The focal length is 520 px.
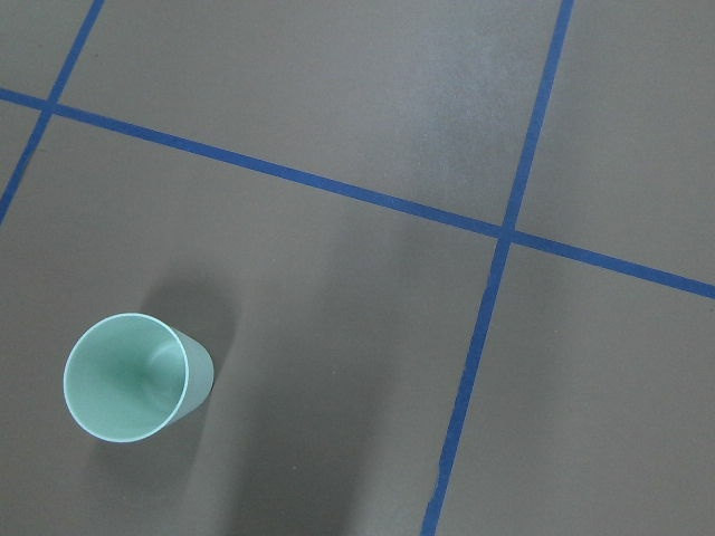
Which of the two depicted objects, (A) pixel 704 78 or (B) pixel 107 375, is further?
(A) pixel 704 78

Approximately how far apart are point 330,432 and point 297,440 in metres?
0.03

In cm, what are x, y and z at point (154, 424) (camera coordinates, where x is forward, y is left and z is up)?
(34.8, 13.7, -10.7)

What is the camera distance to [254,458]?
1.250 ft

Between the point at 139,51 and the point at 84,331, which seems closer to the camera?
the point at 84,331

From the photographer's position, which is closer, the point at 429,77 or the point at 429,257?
the point at 429,257

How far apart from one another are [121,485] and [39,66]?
0.36 m

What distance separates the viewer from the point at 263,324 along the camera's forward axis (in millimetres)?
401

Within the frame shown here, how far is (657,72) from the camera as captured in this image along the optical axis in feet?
1.40

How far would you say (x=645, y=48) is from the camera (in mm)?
432

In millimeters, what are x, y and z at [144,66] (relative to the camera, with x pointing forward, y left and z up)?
(450, 186, 175)

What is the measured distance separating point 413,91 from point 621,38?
0.596 feet

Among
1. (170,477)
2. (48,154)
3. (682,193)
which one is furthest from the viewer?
(48,154)

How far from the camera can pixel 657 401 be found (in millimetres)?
376

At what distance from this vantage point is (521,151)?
0.42m

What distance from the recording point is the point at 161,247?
417mm

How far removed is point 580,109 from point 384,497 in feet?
1.12

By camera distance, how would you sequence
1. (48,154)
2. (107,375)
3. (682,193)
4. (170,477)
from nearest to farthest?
(107,375) → (170,477) → (682,193) → (48,154)

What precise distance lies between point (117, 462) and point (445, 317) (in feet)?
0.88

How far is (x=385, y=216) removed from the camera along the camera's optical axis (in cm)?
41.4

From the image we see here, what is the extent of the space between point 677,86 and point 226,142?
377mm

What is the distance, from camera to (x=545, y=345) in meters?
0.39

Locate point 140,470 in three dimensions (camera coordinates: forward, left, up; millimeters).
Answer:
(383, 162, -152)
